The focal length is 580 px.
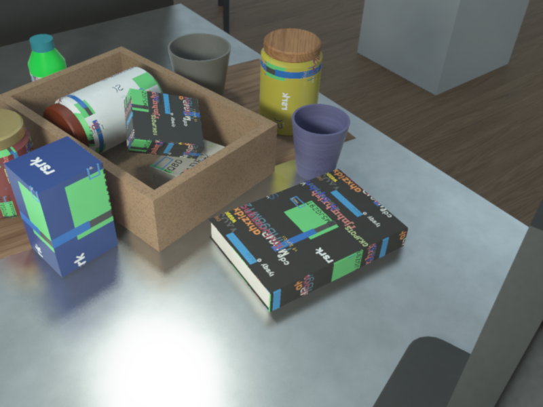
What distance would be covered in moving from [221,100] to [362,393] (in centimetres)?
40.8

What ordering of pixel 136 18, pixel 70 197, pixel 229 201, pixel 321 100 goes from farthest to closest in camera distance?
1. pixel 136 18
2. pixel 321 100
3. pixel 229 201
4. pixel 70 197

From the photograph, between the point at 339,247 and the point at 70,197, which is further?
the point at 339,247

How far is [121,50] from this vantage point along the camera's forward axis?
0.84 meters

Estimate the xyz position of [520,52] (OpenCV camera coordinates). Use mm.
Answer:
(1123, -682, 2599)

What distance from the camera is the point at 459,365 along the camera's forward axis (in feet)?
1.75

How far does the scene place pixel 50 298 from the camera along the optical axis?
587mm

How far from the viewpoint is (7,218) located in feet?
2.20

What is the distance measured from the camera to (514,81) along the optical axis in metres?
2.39

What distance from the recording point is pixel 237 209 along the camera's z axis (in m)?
0.66

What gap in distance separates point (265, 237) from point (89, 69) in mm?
384

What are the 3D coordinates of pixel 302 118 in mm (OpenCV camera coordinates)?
(40, -110, 742)

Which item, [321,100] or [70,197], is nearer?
[70,197]

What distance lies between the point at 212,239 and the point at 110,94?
23.8cm

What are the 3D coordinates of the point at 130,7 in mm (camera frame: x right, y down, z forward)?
(-284, -395, 1162)

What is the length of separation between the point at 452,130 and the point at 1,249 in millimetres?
1767

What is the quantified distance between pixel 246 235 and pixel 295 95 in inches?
9.46

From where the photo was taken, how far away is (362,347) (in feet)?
1.83

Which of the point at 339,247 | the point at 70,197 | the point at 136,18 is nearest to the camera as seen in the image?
the point at 70,197

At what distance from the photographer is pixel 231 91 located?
35.88 inches

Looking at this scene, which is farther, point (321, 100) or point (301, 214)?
point (321, 100)

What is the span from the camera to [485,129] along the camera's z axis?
2101 mm

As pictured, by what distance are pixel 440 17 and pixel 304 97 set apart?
154.8 cm
